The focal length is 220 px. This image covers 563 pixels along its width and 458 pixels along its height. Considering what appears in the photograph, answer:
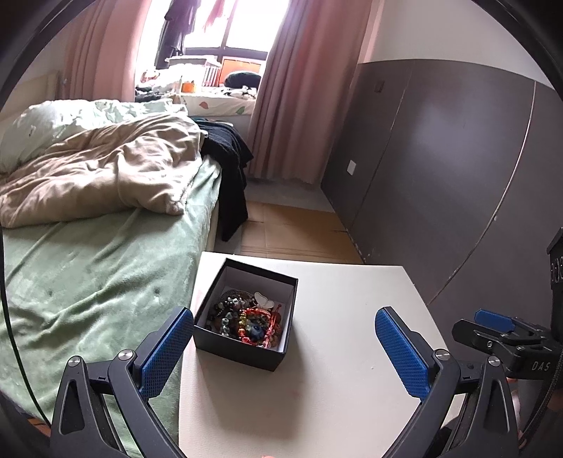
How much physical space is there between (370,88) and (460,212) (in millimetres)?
1074

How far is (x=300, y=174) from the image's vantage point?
1.751 m

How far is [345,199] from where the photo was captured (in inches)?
57.44

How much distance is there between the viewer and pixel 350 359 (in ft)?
0.885

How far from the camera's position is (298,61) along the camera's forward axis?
112.2cm

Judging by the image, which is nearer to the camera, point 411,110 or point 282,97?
point 411,110

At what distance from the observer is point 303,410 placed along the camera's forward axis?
20.3 centimetres

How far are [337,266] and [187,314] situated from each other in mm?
360

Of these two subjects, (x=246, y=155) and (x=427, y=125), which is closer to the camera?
(x=427, y=125)

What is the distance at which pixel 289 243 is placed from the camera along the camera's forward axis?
3.892 ft

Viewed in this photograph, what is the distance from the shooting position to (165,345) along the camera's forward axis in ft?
0.245

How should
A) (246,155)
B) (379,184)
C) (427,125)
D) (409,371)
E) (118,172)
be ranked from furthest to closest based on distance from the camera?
(246,155) → (379,184) → (427,125) → (118,172) → (409,371)

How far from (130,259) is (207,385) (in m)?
0.250

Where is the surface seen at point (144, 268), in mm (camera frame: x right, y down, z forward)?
(-227, 39, 300)

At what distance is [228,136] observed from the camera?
3.294 ft

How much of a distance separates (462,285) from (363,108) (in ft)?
4.160

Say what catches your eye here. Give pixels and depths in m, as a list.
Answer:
- jewelry (246, 322): 0.246 m
- black box (246, 347): 0.207 m

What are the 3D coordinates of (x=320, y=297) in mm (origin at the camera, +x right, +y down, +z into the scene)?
(62, 89, 352)
